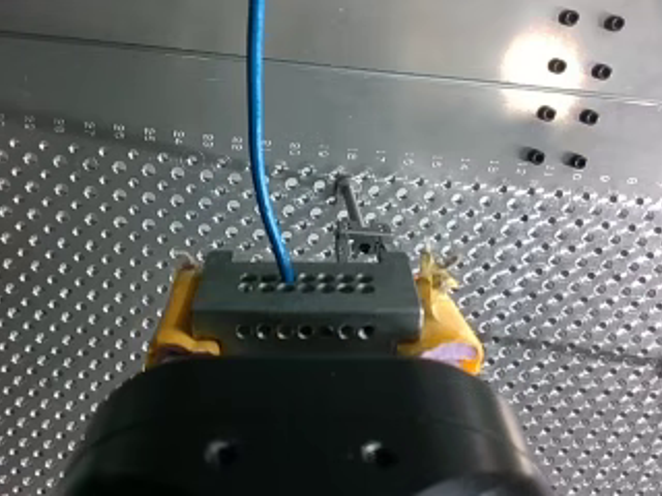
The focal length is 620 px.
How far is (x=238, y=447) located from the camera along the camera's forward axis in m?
0.074

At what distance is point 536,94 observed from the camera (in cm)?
42.6

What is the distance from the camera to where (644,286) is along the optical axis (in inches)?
19.05

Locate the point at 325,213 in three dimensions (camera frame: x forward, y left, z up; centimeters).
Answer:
(44.9, 0.4, 2.5)

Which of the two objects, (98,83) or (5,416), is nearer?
(98,83)

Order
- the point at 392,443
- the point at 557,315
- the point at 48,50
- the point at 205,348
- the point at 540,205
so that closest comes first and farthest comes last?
the point at 392,443, the point at 205,348, the point at 48,50, the point at 540,205, the point at 557,315

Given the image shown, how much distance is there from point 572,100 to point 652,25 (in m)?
0.066

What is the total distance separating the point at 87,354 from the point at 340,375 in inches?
17.54

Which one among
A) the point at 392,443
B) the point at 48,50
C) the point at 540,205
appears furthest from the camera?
the point at 540,205

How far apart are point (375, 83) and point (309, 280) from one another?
1.044 feet

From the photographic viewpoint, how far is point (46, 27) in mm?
392

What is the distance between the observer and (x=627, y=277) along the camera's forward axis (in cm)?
48.1

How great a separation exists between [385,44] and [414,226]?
12.9 cm

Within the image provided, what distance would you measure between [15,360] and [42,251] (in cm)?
10.1

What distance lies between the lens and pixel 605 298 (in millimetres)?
486

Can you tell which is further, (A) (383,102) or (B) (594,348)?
(B) (594,348)

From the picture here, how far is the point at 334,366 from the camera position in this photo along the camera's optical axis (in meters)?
0.086

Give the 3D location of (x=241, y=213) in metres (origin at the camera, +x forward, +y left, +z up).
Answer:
(0.445, 0.065, 0.025)

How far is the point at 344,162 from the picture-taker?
1.428 ft

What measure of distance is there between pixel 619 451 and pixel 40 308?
49.0cm

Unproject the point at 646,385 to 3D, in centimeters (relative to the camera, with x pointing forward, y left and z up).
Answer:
(51.8, -25.7, -11.2)

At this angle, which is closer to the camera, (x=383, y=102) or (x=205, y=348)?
(x=205, y=348)

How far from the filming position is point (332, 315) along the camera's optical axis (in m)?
0.114
